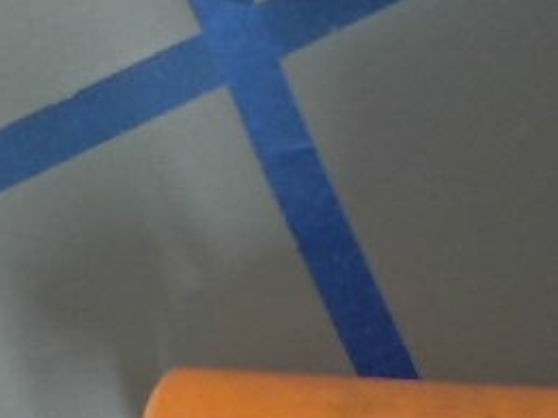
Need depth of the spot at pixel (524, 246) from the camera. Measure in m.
Approx. 0.172 meters.
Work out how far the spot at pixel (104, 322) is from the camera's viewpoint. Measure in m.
Approx. 0.183 meters.
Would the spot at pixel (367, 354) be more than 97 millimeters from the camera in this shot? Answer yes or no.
Yes.
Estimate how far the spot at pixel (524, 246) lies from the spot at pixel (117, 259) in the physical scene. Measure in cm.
Approx. 7.2 centimeters.
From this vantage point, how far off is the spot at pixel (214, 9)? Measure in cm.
Approx. 17.2 centimeters.
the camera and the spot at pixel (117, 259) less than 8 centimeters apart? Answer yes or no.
No.
